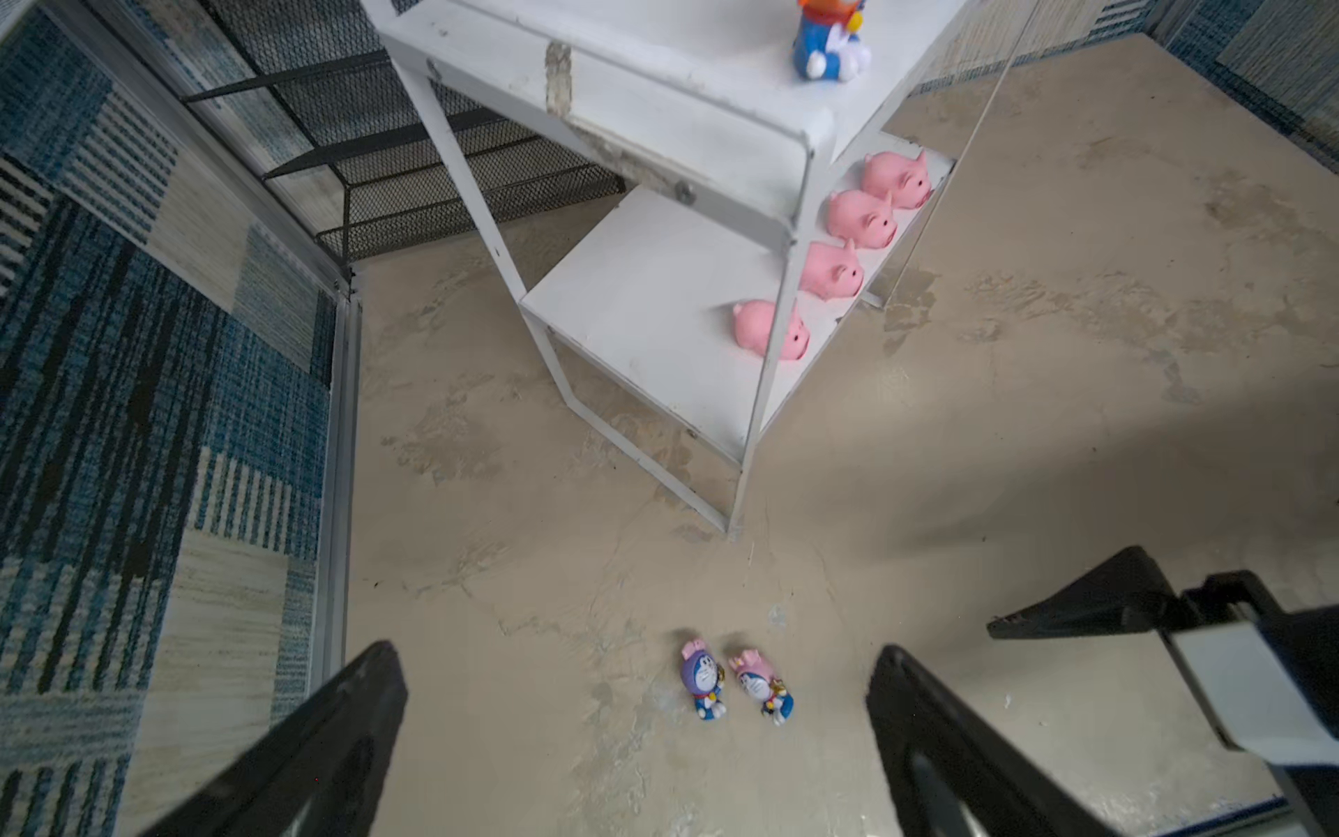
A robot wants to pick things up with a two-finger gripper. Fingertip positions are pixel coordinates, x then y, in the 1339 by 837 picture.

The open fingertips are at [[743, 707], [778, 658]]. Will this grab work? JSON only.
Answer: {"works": true}

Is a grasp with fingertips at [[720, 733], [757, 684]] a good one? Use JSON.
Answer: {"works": false, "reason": "finger_hits_object"}

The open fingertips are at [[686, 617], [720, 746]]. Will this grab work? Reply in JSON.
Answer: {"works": true}

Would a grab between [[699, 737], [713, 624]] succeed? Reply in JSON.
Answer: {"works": true}

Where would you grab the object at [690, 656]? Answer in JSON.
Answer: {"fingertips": [[701, 631], [705, 726]]}

